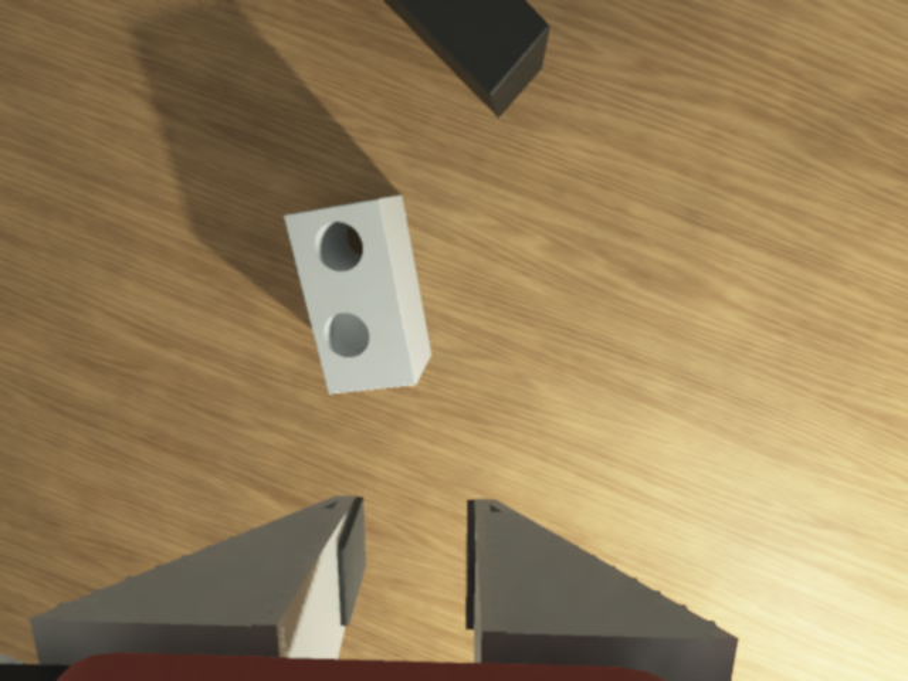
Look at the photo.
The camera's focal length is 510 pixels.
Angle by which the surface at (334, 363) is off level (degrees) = 1
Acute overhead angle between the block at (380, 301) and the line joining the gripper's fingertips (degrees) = 80
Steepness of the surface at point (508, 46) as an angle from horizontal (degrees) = 0
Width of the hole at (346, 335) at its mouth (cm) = 2.6
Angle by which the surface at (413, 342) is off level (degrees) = 89
